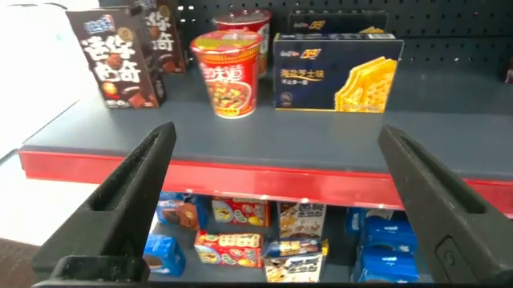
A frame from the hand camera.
How wide do my fingers need to spread to hold the navy box located at (337, 76)?
Approx. 0.103 m.
Tell me the actual length of the navy box located at (337, 76).
Approx. 0.158 m.
How far does the camera sit from the cup noodle located at (228, 72)?
Approx. 0.331 m.
